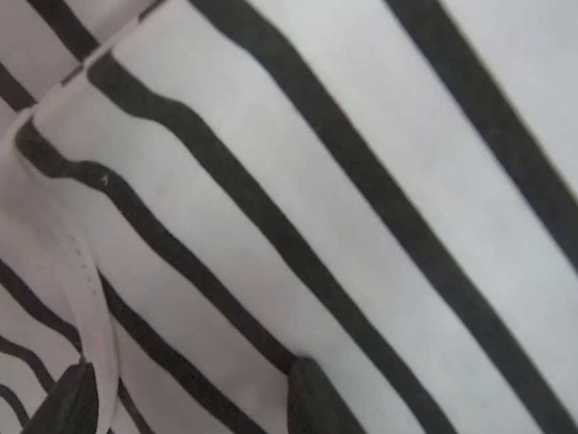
From where the picture was taken, the spot at pixel 221,56 is about 7 centimetres away.
From where the picture was taken, the spot at pixel 340,76 is about 7 centimetres away.
From where the picture was taken, the spot at pixel 338,351 is about 10 centimetres away.
